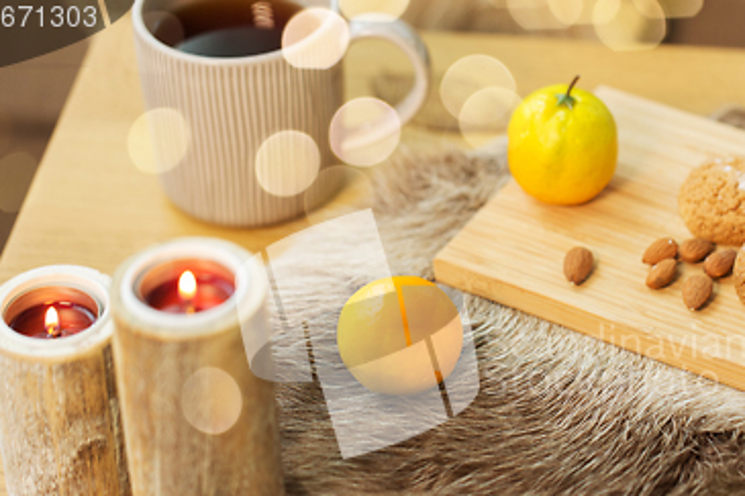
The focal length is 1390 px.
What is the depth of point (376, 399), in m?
0.621
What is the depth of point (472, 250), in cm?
68.1
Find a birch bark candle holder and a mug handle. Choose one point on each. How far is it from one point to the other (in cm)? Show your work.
Birch bark candle holder: pixel (199, 431), depth ≈ 50.6 cm
Mug handle: pixel (409, 50), depth ≈ 70.3 cm
Difference in the image plane ≈ 19.1 cm
Depth difference = 70.3 - 50.6 = 19.7 cm
Total distance = √(difference in the image plane² + depth difference²) = √(19.1² + 19.7²) = 27.4 cm
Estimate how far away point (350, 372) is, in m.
0.630
